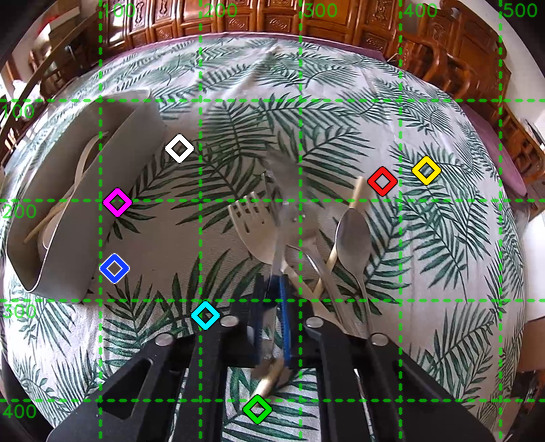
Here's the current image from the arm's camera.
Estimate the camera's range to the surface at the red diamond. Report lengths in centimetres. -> 17.1 cm
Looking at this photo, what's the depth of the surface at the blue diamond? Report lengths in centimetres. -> 12.9 cm
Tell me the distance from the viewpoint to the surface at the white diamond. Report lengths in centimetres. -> 17.7 cm
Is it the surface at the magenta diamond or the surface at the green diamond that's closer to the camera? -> The surface at the green diamond
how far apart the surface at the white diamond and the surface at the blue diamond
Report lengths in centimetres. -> 12.5 cm
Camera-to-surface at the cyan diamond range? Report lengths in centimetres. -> 12.1 cm
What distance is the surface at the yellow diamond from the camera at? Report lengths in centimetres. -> 18.1 cm
